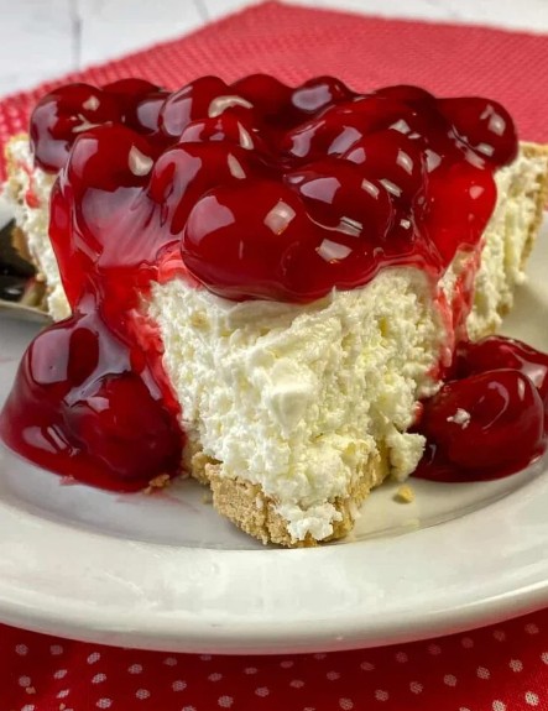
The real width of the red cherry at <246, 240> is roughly 18mm.
